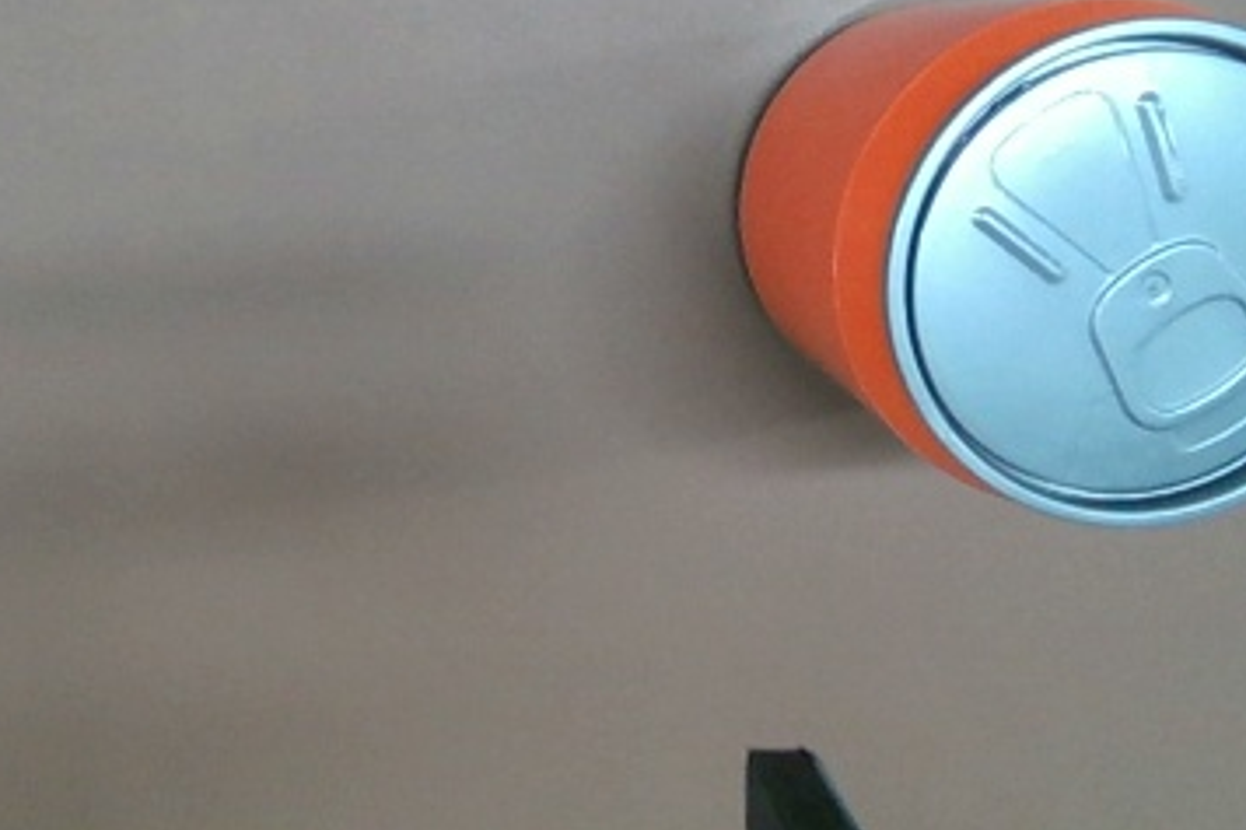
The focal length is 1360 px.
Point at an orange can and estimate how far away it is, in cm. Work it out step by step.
Pixel: (1086, 239)
Opposite edges: (983, 483), (1161, 0)
Apparent size = √((1161 − 983)² + (483 − 0)²) = 515 px
Actual size ≈ 16.2 cm
Depth = focal length × actual size ÷ apparent size = 1360 × 16.2 ÷ 515 = 42.8 cm
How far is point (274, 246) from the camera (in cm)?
64.2
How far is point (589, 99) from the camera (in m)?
0.625
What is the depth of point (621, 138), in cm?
62.8
